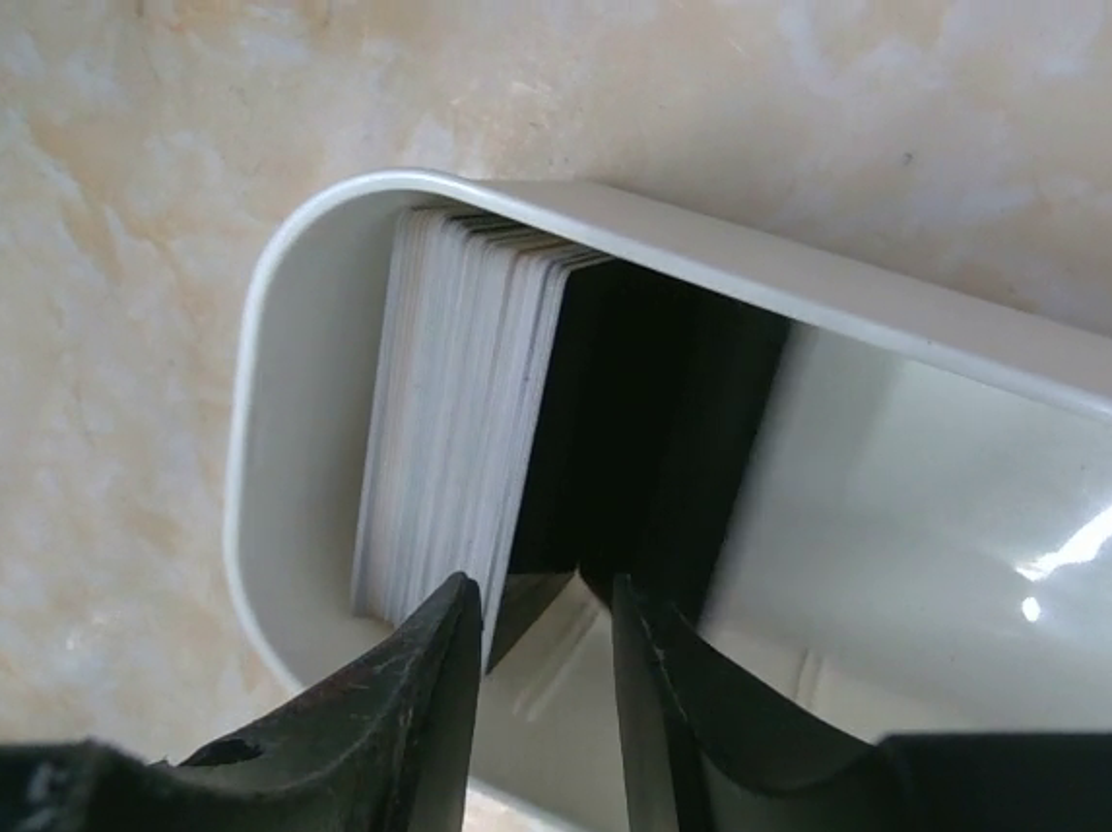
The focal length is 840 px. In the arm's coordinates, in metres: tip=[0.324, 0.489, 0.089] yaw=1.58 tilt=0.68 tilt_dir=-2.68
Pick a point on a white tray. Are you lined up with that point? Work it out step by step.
White tray: pixel (1008, 460)
Spot straight below the gripper: (620, 509)
Gap right in the image ≈ 0.080 m
Gap up in the image ≈ 0.015 m
Image right, in the arm's axes = (cos(yaw), sin(yaw)) = (cos(1.58), sin(1.58)) = (-0.009, 1.000)
Image up, in the arm's axes = (-sin(yaw), cos(yaw)) = (-1.000, -0.009)
Move = gap right × image right + gap up × image up = 0.080 × (-0.009, 1.000) + 0.015 × (-1.000, -0.009) = (-0.016, 0.080) m
New position = tip + move = (0.324, 0.489) + (-0.016, 0.080) = (0.308, 0.569) m
Length of the move = √((-0.016)² + 0.080²) = 0.082 m
Lined up (within 0.02 m)? 0.082 ≥ 0.02, so no
